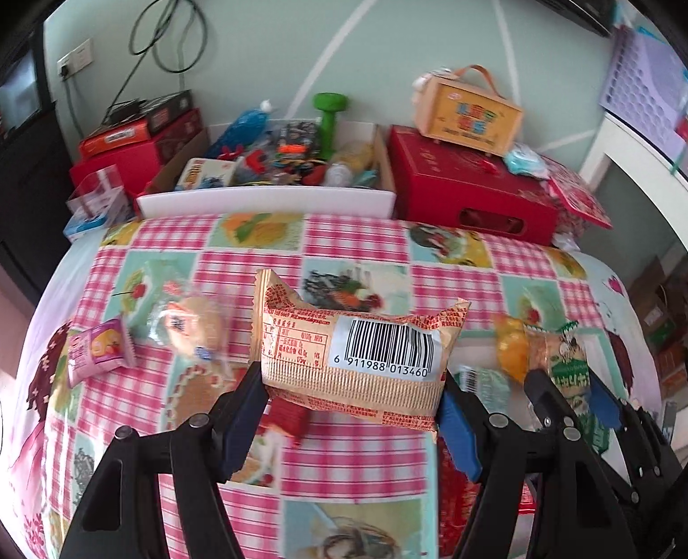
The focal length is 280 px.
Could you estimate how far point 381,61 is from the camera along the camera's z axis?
44.1cm

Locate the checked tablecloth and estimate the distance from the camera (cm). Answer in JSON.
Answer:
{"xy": [356, 242], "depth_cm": 32.8}

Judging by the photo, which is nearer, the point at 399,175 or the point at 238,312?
the point at 238,312

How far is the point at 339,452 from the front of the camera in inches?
7.74

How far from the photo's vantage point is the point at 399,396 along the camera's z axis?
3.43 inches

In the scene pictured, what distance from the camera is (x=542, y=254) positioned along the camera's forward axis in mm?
357

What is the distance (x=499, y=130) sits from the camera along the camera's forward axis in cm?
44.9

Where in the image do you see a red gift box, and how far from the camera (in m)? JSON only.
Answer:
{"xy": [472, 189], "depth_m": 0.408}

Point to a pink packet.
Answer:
(97, 350)

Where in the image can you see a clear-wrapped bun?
(199, 328)

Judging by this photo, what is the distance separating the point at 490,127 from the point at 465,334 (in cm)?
46.1

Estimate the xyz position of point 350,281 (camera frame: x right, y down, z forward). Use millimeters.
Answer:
(7, 2, 300)

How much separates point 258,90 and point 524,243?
61.7 cm

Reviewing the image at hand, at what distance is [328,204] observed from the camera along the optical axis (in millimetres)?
370

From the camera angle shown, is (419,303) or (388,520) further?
(419,303)

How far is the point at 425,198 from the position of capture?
0.415m

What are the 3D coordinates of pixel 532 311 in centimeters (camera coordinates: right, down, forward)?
(24.8, 3.9, 29.8)

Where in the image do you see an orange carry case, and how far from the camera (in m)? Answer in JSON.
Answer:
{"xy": [467, 113], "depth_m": 0.435}

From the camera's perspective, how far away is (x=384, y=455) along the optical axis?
0.197 m

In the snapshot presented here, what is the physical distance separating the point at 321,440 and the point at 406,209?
1.193 feet

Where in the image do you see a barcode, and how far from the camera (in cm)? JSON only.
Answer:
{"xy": [356, 346], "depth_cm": 9.2}

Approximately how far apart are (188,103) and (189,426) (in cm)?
68.4

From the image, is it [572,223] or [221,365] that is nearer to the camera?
[221,365]
